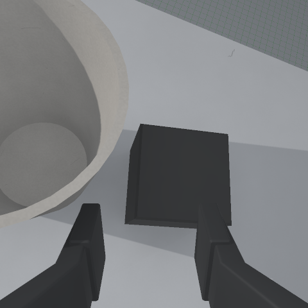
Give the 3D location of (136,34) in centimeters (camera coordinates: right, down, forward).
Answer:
(-1.3, -8.7, 20.2)

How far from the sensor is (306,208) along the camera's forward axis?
18.8 centimetres

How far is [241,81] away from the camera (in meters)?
0.21

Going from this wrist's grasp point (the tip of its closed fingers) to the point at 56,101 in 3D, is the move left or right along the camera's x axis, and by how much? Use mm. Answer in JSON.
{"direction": "left", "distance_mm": 50}

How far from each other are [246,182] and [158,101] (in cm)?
8.0

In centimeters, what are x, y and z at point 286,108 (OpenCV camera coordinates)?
(9.8, -3.4, 20.9)

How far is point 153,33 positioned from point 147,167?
0.404 feet

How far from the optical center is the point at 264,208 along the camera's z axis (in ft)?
0.60

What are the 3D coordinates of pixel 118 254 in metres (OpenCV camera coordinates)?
(-0.020, 0.057, 0.157)

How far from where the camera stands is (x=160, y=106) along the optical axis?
189 millimetres

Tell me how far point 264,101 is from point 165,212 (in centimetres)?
13.0

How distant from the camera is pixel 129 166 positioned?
0.555ft

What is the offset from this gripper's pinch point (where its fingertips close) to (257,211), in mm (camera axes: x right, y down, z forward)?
(68, 9, 81)

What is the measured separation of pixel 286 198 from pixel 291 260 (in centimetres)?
3.9

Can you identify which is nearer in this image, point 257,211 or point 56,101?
point 56,101

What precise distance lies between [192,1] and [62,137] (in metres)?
1.46

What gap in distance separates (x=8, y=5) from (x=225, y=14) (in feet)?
4.97

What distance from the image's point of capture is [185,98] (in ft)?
0.64

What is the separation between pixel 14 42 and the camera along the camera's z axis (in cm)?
11.0

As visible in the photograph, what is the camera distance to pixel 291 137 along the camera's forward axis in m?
0.20

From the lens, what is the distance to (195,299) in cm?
15.8
